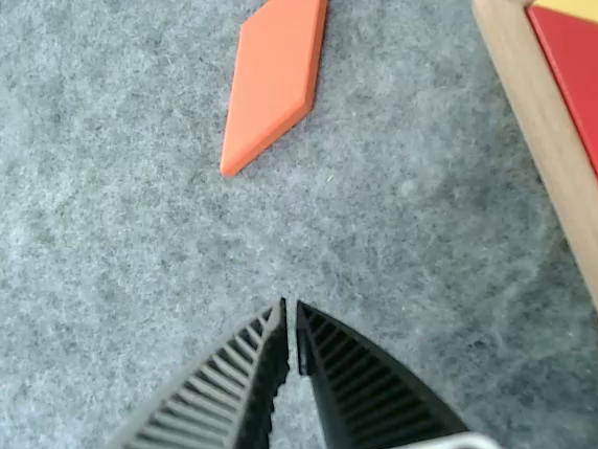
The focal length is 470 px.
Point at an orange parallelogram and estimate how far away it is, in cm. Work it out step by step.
Location: (274, 79)
Opposite edges: (232, 81), (315, 93)
Size in pixels = √((315 - 232)² + (93 - 81)²) = 84 px
True size ≈ 2.7 cm
Distance from the camera = focal length × true size / size in pixels = 470 × 2.7 / 84 = 15.1 cm
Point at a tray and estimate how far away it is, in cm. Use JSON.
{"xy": [565, 178], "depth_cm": 12.1}
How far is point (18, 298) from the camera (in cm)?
17.8
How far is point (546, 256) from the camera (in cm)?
12.7
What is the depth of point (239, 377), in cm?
10.2
